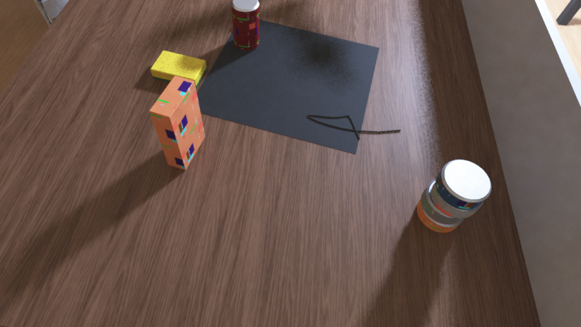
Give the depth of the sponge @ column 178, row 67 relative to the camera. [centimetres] 89.4 centimeters
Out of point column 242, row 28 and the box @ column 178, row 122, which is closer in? the box @ column 178, row 122
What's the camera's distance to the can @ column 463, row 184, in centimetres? 63.4 centimeters
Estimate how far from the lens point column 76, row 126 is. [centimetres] 81.6 centimeters
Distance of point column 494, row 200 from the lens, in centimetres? 78.6 centimeters
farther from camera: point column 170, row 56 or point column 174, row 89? point column 170, row 56
